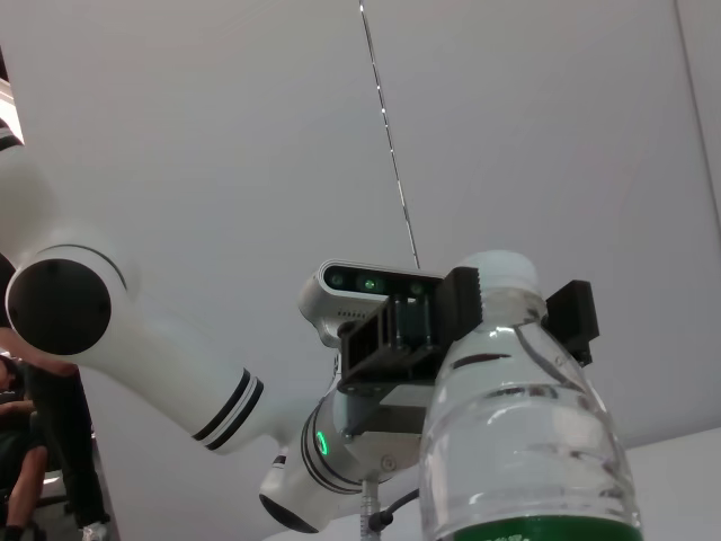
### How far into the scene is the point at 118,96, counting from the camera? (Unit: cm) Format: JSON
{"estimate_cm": 75.8}

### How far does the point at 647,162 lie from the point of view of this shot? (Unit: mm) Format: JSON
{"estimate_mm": 801}

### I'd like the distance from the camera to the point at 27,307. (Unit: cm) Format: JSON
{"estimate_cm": 39.0}

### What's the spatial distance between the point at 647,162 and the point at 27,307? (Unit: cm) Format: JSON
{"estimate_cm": 67.7}

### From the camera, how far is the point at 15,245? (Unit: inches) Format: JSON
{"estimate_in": 15.6}

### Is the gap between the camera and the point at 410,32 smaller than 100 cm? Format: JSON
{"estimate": true}

